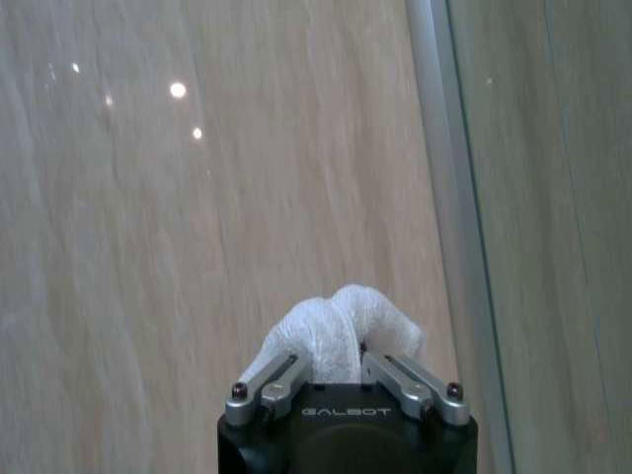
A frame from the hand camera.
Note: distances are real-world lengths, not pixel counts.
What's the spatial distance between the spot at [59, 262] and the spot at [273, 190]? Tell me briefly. About 0.190 metres apart.
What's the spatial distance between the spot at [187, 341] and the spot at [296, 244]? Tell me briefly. About 0.119 metres apart.
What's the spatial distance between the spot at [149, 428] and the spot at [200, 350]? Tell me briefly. About 0.068 metres apart.
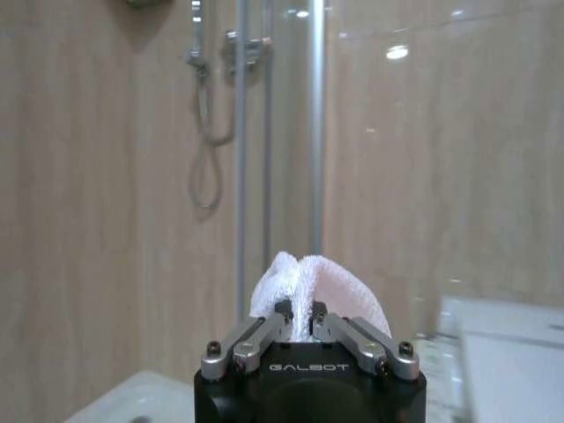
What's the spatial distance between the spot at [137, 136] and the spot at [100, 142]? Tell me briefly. About 0.170 metres apart.
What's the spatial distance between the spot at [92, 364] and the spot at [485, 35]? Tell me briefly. About 1.573 metres apart.
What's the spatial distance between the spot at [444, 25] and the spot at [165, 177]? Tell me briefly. About 1.093 metres apart.
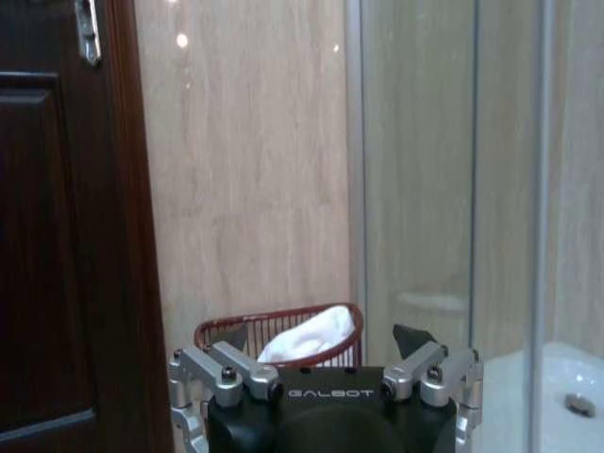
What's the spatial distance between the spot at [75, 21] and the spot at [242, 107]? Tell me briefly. About 0.379 metres apart.
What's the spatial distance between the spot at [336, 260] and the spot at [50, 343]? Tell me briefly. About 0.700 metres apart.
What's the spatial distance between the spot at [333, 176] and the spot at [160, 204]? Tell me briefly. About 0.420 metres apart.
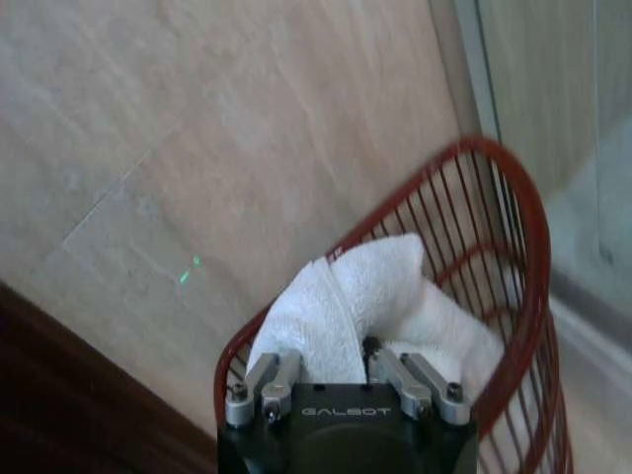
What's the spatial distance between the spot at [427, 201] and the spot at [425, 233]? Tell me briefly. About 0.032 metres apart.
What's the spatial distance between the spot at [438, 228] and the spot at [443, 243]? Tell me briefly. About 0.019 metres apart.
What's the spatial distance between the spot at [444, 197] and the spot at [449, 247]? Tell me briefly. About 0.056 metres apart.
